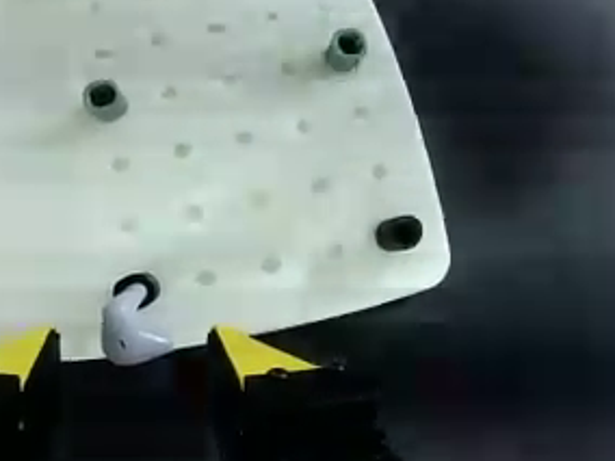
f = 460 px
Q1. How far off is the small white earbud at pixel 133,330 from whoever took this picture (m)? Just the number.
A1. 0.101

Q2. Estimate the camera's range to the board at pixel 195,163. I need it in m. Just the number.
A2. 0.136

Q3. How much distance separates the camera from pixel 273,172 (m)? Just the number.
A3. 0.140

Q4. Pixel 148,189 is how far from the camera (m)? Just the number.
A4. 0.133

